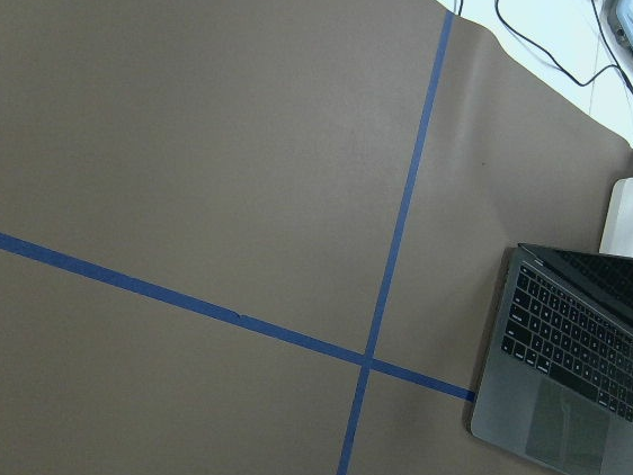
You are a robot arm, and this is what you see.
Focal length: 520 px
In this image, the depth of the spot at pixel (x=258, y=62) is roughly 45.6 cm.
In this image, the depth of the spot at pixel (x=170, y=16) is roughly 42.1 cm.
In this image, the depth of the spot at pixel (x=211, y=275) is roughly 41.5 cm.
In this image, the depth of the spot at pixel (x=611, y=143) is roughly 71.3 cm.
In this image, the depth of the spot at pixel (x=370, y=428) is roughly 47.3 cm.
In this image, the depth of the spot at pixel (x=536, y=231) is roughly 61.6 cm.
